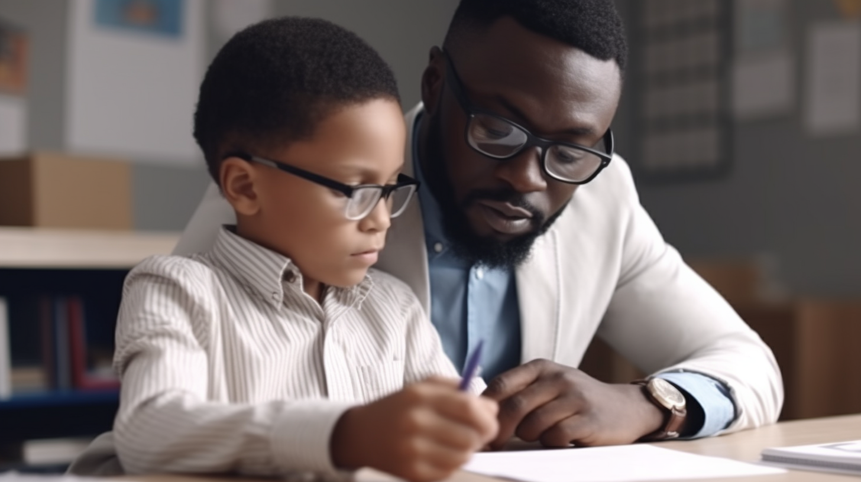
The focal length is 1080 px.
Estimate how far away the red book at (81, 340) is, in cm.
251.2
